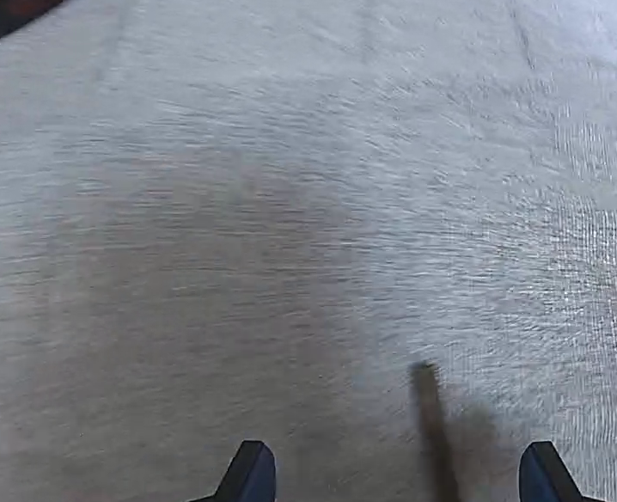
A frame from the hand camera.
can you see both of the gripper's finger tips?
yes, both tips show at the bottom edge.
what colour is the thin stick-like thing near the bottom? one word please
brown
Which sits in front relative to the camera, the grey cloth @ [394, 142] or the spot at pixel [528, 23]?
the grey cloth @ [394, 142]
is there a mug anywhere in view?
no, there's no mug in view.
